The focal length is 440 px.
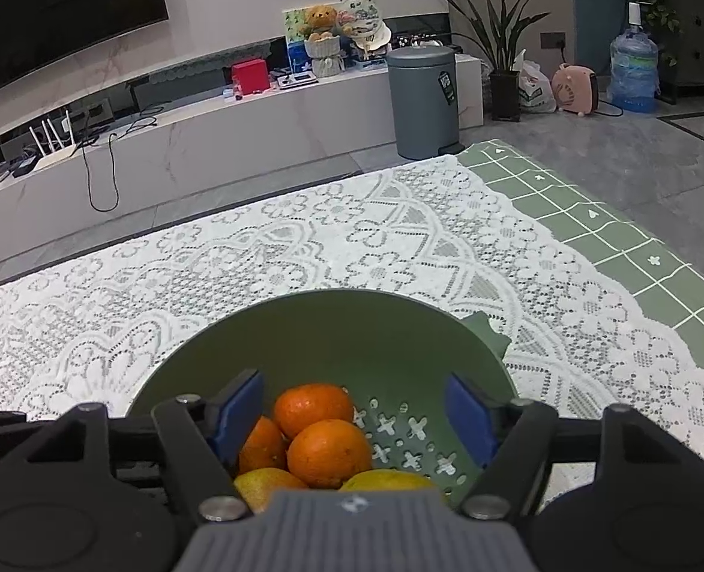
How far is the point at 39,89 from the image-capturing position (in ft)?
4.683

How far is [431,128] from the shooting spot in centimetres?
153.5

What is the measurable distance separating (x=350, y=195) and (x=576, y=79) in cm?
182.0

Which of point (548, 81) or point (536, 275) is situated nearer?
point (536, 275)

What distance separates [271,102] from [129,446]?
5.458ft

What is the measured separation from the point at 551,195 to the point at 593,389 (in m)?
0.282

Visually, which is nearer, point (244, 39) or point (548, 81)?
point (244, 39)

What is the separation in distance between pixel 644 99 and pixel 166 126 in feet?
7.373

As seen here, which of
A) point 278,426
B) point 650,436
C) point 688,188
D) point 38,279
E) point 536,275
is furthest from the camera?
point 688,188

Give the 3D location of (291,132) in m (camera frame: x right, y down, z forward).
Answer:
(-0.233, -0.583, 1.642)

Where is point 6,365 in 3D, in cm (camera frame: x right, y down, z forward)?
(-37.6, 9.0, 37.7)

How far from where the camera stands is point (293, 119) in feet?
5.309

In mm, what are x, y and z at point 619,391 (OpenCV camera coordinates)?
(183, 74, 264)

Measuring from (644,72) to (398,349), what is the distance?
7.612 ft

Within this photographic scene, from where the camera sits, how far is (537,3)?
69.35 inches

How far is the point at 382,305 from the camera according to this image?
261 millimetres

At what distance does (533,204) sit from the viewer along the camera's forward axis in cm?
47.0

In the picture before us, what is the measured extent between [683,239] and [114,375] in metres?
1.382

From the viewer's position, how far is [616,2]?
1.792 metres

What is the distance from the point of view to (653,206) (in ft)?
3.909

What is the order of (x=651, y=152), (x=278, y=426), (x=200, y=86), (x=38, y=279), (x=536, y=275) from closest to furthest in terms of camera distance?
(x=278, y=426), (x=536, y=275), (x=38, y=279), (x=651, y=152), (x=200, y=86)

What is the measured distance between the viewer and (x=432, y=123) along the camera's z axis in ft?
5.009
